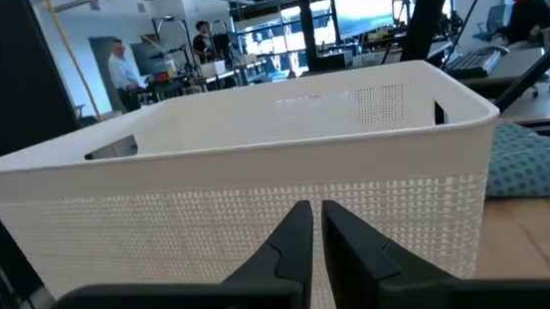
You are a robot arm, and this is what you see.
Input: Please report how much more distance separates the camera from the spot at column 275, row 8 than from the spot at column 34, row 59. In feet, please.
Output: 9.9
Input: In terms of distance to the camera, which is greater: the spot at column 41, row 85 or the spot at column 280, row 50?
Output: spot at column 280, row 50
Input: Ranking the spot at column 322, row 294 and the spot at column 14, row 12 by distance from the camera, which comes out farther?
Output: spot at column 14, row 12
Input: What's the distance to the spot at column 219, row 145 from the camera position in feet?
Output: 1.6
Input: how far the spot at column 14, row 12 from the spot at column 34, row 59
In feet, please.
Output: 1.0
